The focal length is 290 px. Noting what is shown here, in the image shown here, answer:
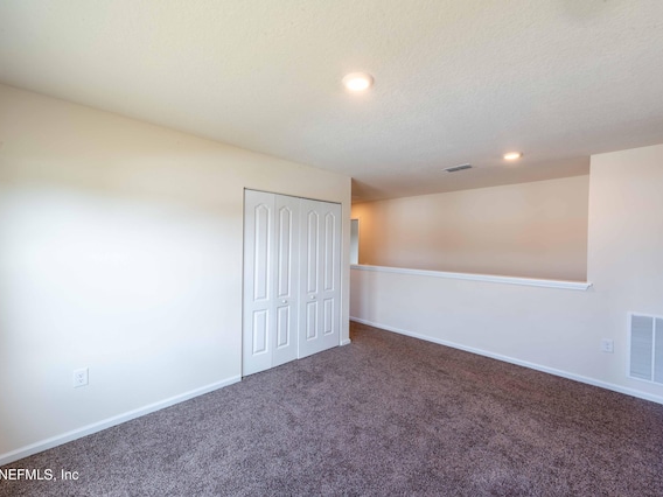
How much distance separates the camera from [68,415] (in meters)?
2.02

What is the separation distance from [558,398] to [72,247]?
4.25 m

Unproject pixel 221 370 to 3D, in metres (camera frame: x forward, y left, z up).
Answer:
(2.81, 1.08, -1.19)

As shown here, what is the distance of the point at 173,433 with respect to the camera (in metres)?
2.13

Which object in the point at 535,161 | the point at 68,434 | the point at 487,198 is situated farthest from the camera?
the point at 487,198

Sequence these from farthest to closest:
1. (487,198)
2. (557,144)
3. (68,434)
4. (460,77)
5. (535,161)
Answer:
(487,198)
(535,161)
(557,144)
(68,434)
(460,77)

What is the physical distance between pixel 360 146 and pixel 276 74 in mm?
1355

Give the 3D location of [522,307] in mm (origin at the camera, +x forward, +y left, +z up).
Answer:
(3515, -2282, -704)

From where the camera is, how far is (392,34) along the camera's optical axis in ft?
4.34

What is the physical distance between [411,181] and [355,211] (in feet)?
8.11

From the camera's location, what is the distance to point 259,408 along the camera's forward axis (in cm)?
246

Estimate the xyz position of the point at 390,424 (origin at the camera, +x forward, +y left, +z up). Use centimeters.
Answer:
(229, -46, -138)

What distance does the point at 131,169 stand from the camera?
2249mm

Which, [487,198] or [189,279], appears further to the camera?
[487,198]

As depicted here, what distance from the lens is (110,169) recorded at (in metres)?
2.15

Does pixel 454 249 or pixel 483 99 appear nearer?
pixel 483 99

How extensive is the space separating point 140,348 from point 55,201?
4.09 ft

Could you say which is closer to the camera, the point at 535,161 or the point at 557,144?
the point at 557,144

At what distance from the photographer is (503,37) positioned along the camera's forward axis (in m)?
1.35

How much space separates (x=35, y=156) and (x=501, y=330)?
4752mm

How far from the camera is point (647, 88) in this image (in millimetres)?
1776

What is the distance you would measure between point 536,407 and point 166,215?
3616 mm

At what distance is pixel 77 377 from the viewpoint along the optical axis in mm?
2046
